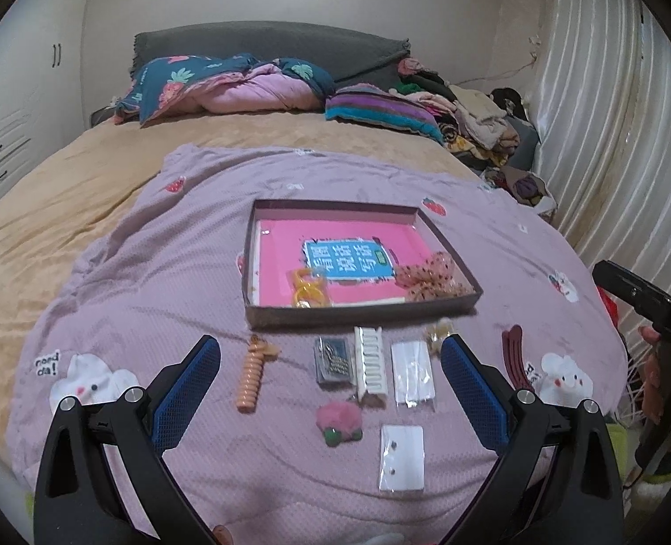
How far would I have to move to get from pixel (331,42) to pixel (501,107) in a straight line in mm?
1400 millimeters.
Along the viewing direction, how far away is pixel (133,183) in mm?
489 millimeters.
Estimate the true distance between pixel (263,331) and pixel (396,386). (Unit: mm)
150 millimeters.
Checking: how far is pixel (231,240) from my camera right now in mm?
376 millimeters.
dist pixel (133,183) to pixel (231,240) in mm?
382 millimeters.
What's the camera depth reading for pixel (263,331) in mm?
279 millimeters.
